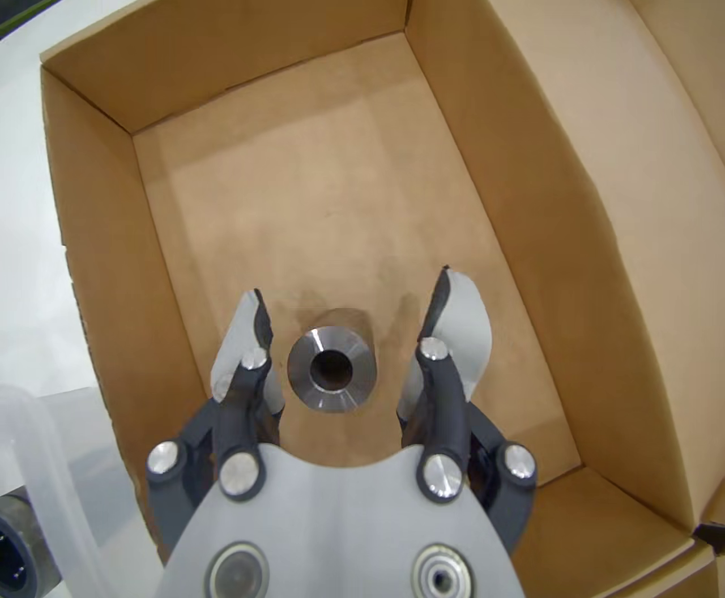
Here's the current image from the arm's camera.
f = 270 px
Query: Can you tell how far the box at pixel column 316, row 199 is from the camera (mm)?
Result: about 169 millimeters
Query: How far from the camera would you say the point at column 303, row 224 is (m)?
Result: about 0.168 meters
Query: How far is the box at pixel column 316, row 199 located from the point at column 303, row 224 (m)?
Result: about 0.018 meters
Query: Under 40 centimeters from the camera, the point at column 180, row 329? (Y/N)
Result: Y
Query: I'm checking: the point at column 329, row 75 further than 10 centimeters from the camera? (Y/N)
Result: Y
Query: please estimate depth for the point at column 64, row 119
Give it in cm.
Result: about 12.5 centimeters
